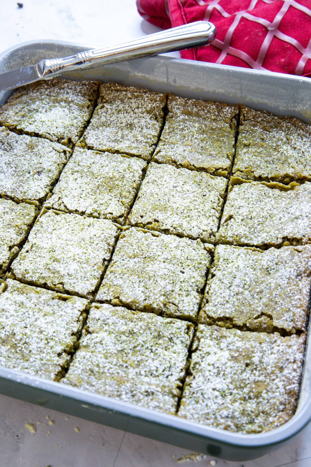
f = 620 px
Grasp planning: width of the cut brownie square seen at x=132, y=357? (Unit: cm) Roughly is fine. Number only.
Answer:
5
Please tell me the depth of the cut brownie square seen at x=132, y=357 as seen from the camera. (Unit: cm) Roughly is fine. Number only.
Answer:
32
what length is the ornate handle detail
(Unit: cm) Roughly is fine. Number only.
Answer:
11
